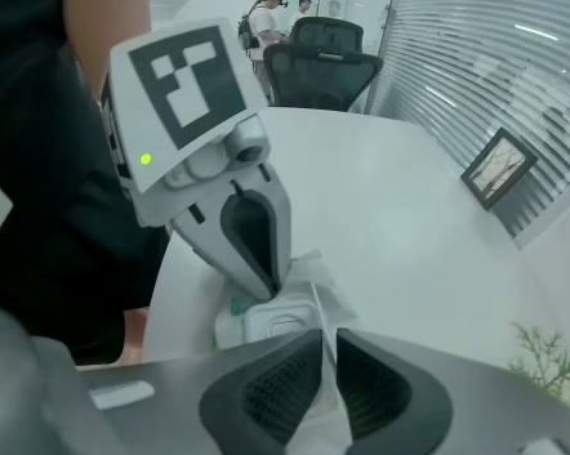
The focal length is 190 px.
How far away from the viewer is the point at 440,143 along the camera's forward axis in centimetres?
48.5

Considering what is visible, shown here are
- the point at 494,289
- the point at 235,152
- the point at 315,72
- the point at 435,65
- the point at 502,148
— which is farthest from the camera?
the point at 315,72

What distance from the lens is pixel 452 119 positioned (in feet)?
1.377

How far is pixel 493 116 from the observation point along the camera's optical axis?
10.74 inches

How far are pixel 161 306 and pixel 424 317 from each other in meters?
0.310

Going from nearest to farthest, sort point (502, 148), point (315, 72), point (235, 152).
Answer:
point (235, 152), point (502, 148), point (315, 72)

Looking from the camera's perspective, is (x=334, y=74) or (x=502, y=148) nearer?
(x=502, y=148)

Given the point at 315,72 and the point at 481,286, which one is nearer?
the point at 481,286

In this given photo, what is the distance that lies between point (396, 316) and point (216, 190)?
22.2cm

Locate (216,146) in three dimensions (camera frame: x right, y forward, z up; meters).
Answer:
(-0.044, 0.118, 0.050)

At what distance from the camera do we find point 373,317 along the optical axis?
18.9 cm

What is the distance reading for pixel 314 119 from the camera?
519mm

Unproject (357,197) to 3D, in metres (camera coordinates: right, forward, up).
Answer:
(0.121, 0.310, 0.051)

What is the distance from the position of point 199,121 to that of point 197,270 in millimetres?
193

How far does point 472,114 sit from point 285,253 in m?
0.627

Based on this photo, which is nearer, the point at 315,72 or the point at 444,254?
the point at 444,254

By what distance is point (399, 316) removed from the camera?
0.613 feet

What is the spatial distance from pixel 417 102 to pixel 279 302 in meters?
0.870

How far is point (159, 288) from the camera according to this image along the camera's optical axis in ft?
0.726

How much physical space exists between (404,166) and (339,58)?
0.653 meters

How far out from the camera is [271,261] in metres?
0.167

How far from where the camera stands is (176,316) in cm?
20.0

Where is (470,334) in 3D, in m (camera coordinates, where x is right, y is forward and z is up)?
(0.226, 0.157, -0.139)
